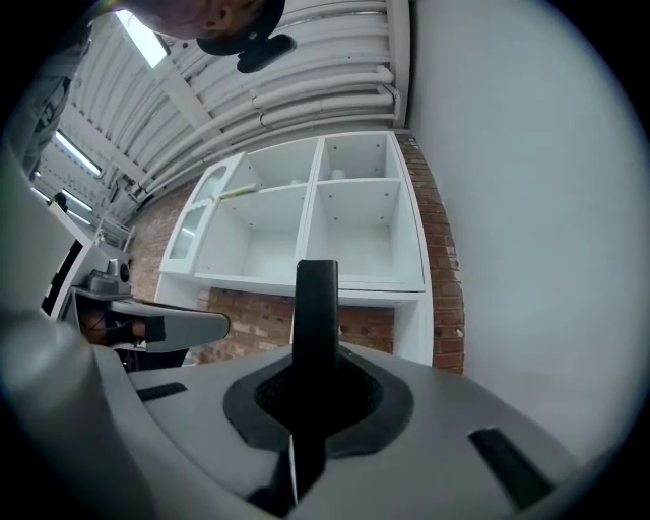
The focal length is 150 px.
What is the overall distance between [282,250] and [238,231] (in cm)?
23.2

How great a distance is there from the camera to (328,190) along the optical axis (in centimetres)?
46.7

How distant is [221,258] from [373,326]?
2.198ft

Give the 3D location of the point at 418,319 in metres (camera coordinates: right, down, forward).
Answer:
(0.193, 0.119, 0.279)

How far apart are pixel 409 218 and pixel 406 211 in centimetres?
2.8

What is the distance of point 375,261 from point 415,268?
26.1 centimetres

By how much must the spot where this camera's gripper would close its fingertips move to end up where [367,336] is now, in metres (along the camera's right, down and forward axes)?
(0.167, 0.235, 0.442)

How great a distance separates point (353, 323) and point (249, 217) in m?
0.642

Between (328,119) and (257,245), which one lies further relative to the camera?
(328,119)

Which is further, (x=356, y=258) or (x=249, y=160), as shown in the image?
(x=249, y=160)

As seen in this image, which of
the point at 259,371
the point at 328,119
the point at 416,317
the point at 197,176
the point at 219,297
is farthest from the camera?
the point at 197,176

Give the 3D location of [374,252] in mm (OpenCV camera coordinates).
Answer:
(193, -39, 592)

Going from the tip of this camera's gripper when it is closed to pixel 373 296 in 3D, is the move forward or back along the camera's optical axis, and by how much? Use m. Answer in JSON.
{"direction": "forward", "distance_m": 0.202}

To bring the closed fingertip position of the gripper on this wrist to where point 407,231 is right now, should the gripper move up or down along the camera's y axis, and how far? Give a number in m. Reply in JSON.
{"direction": "up", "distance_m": 0.136}

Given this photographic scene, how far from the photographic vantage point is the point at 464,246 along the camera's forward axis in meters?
0.537

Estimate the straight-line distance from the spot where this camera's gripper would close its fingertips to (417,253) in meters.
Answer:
0.311

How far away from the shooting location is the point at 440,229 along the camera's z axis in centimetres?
65.2

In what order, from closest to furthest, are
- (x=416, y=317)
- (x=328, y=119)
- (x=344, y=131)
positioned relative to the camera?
(x=416, y=317) → (x=328, y=119) → (x=344, y=131)

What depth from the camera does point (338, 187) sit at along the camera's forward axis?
0.451 m

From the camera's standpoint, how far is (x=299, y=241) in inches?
15.22

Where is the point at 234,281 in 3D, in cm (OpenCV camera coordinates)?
(-27.0, 5.8, 41.1)

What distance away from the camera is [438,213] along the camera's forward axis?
26.79 inches

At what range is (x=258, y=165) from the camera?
0.696m

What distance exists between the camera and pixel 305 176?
30.01 inches

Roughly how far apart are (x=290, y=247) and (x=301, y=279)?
0.606 metres

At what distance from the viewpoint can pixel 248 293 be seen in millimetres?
720

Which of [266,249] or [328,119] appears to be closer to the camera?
[266,249]
